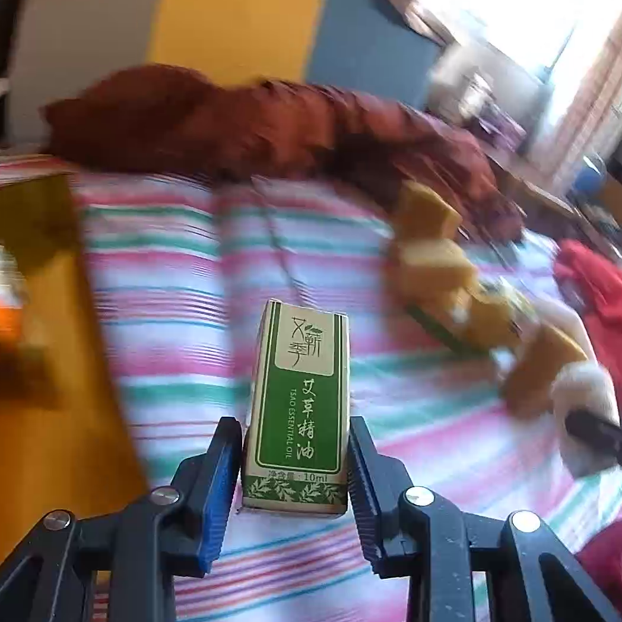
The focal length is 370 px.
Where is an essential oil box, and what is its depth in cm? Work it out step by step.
Pixel: (297, 408)
Endpoints: (251, 403), (350, 411)
Size in the image = √((350 − 251)² + (411 − 403)²) = 99 px
Physical size ≈ 3.0 cm
Distance from the camera = focal length × physical size ÷ size in the image = 370 × 3.0 ÷ 99 = 11.2 cm
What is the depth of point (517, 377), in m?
0.278
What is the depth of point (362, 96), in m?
0.376
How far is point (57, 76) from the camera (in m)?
0.578
